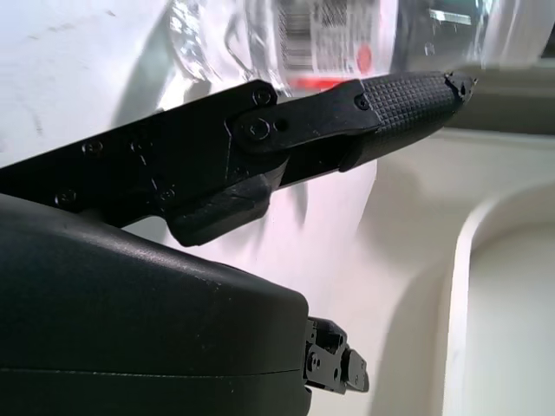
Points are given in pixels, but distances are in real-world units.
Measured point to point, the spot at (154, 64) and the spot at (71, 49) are 4.2 centimeters apart.
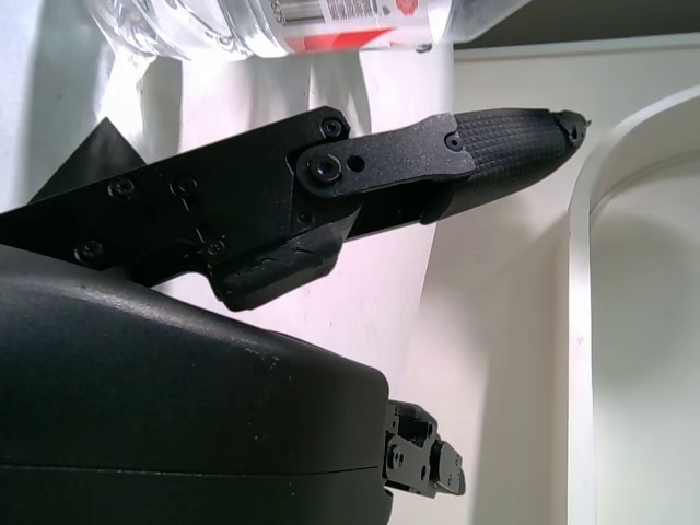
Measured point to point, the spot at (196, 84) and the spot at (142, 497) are 15.7 centimeters apart.
